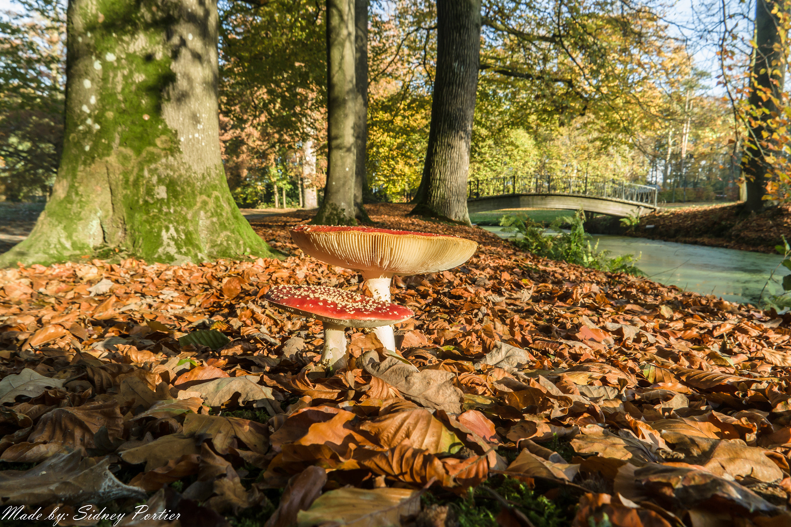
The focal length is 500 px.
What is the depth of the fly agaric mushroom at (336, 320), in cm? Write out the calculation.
Edge pixels: (279, 308), (406, 308)
Actual size: about 9.4 cm
Size in pixels = 406 - 279 = 127 px
Depth = focal length * actual size / size in pixels = 500 * 9.4 / 127 = 37.0 cm
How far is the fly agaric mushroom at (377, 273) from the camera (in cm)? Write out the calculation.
Edge pixels: (296, 244), (477, 244)
Actual size: about 14.3 cm
Size in pixels = 477 - 296 = 181 px
Depth = focal length * actual size / size in pixels = 500 * 14.3 / 181 = 39.5 cm
